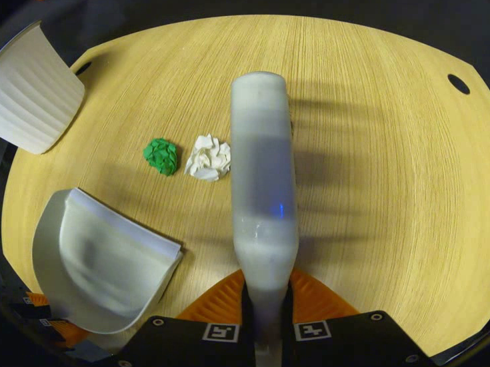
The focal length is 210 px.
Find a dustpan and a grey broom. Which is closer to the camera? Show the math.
Dustpan: at (105, 262), depth ≈ 17.7 cm
Grey broom: at (263, 175), depth ≈ 11.2 cm
Depths: 11.2 < 17.7
Closer: grey broom
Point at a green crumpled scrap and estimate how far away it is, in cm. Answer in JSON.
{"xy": [161, 156], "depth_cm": 20.0}
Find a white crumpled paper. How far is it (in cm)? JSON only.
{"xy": [208, 157], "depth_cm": 19.0}
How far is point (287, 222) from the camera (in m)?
0.108
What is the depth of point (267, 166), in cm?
11.3
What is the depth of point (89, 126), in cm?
25.5
